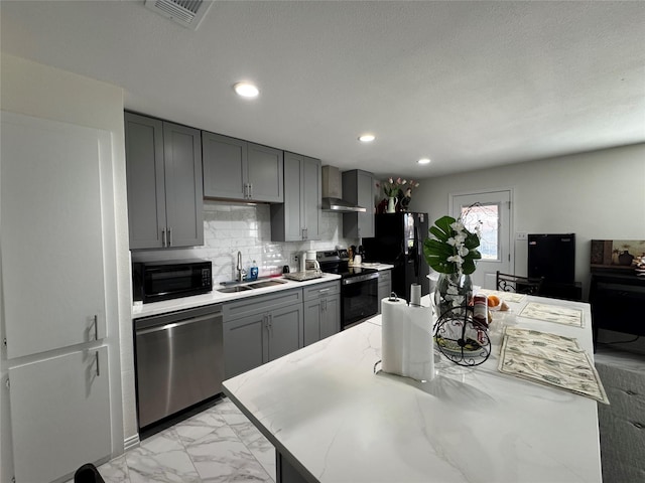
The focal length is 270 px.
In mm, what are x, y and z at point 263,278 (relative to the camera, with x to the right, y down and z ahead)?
(-698, 436, 3166)

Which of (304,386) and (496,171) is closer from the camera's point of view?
(304,386)

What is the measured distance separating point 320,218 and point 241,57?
2.50 meters

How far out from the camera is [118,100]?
1.70 meters

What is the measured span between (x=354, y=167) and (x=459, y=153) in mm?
1392

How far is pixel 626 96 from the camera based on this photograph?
6.23 ft

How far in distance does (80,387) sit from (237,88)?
2.04m

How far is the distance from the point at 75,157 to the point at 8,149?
246mm

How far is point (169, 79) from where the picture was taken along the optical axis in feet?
5.27

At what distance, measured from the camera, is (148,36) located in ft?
4.10

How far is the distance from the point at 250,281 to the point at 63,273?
5.44 ft

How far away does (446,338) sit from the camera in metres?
1.27

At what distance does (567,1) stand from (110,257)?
8.65 feet

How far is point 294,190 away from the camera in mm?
3199

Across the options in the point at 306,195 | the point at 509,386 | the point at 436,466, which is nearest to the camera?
the point at 436,466

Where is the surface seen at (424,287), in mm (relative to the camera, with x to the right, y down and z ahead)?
(1795, 804, 4691)

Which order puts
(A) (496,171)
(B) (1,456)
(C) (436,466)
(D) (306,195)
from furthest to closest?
(A) (496,171), (D) (306,195), (B) (1,456), (C) (436,466)

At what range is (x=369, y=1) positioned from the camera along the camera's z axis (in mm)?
1091

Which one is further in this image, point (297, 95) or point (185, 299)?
point (185, 299)

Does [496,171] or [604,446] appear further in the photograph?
[496,171]

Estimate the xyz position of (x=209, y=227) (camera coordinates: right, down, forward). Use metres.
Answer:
(-1.17, -0.14, 2.76)

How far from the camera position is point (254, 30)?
1.24 metres

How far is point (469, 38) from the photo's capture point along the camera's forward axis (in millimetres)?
1312
